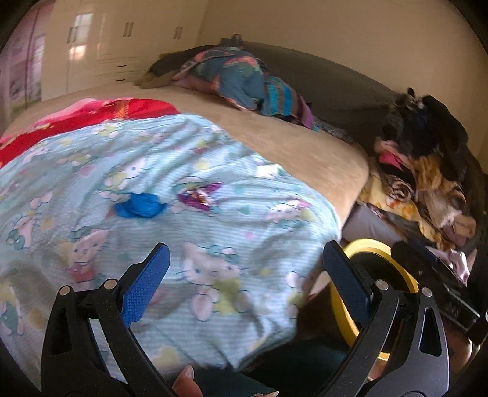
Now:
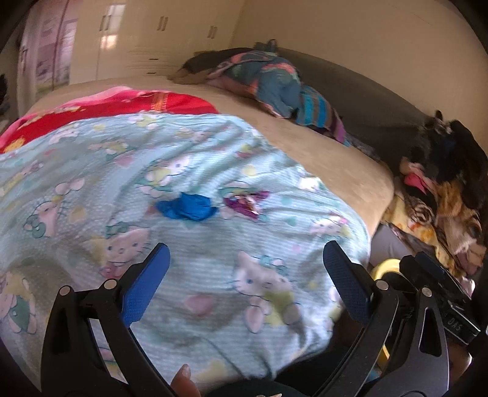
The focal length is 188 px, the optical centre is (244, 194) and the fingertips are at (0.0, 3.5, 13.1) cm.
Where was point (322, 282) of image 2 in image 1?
[277, 268]
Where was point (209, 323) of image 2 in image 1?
[157, 311]
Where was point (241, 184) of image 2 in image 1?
[194, 179]
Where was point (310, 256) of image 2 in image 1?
[264, 242]
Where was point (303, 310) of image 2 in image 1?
[254, 297]
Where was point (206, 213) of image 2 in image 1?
[155, 209]
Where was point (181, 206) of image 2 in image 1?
[131, 205]
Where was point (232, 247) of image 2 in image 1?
[179, 239]
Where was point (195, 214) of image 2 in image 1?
[145, 211]
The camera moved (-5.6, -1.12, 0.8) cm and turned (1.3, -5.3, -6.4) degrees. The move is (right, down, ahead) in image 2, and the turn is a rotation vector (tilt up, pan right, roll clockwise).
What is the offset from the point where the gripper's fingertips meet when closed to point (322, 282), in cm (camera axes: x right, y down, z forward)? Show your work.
In image 1: (277, 268)
Lens distortion: too large to triangulate
Estimated depth ≈ 23.4 cm
Right of the camera ≈ 11.4 cm
Down from the camera ≈ 12.7 cm
Offset = (right, down, depth) - fingertips = (11.4, 12.7, 23.4) - (0.0, 3.5, 13.1) = (11.4, 9.2, 10.3) cm
Between the fingers? no
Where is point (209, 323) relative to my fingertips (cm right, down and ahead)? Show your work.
In image 1: (157, 311)
Lens distortion: too large to triangulate
Estimated depth ≈ 15.2 cm
Right of the camera ≈ -3.4 cm
Down from the camera ≈ 12.7 cm
Offset = (right, down, depth) - fingertips = (-3.4, 12.7, 15.2) - (0.0, 3.5, 13.1) = (-3.4, 9.2, 2.1) cm
Between the fingers? no
